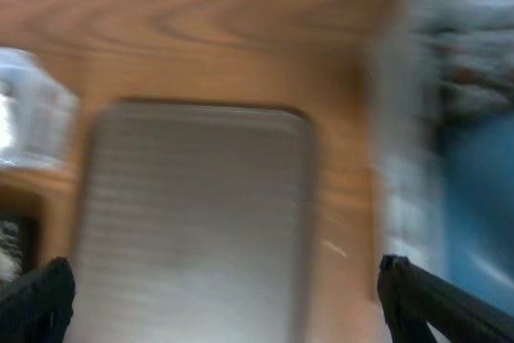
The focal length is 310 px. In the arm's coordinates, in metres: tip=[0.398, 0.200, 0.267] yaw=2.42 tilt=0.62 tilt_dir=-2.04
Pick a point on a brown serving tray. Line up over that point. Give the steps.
Brown serving tray: pixel (193, 210)
Spot straight below the gripper: (260, 240)
Offset right in the image ≈ -0.081 m
Offset up in the image ≈ 0.036 m
Image right, in the arm's axes = (cos(yaw), sin(yaw)) = (cos(2.42), sin(2.42)) = (-0.751, 0.661)
Image up, in the arm's axes = (-sin(yaw), cos(yaw)) = (-0.661, -0.751)
Move = offset right * image right + offset up * image up = -0.081 * (-0.751, 0.661) + 0.036 * (-0.661, -0.751) = (0.037, -0.081) m
Goal = tip + move = (0.398, 0.200) + (0.037, -0.081) = (0.435, 0.119) m
Distance to move = sqrt(0.037^2 + (-0.081)^2) = 0.089 m
Lined up before moving (within 0.02 m)? 0.089 >= 0.02, so no
